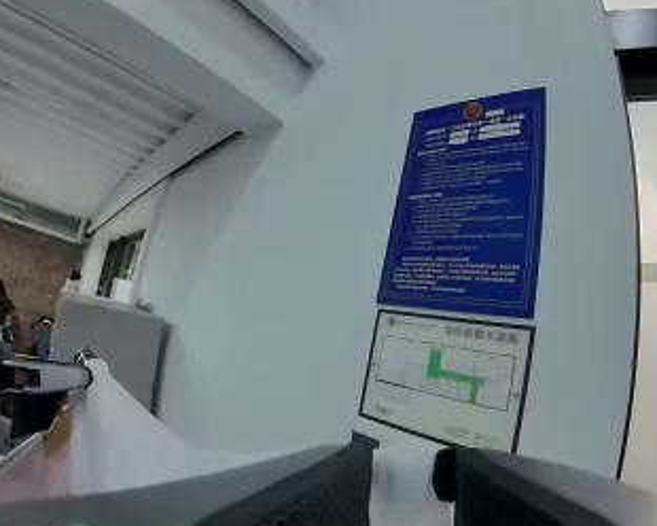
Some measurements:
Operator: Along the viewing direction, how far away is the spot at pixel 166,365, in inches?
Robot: 52.4 in.
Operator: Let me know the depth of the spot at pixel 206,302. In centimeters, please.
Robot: 117.5 cm.
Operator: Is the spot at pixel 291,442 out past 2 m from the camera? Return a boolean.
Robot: False
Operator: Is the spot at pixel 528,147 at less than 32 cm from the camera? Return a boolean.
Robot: False
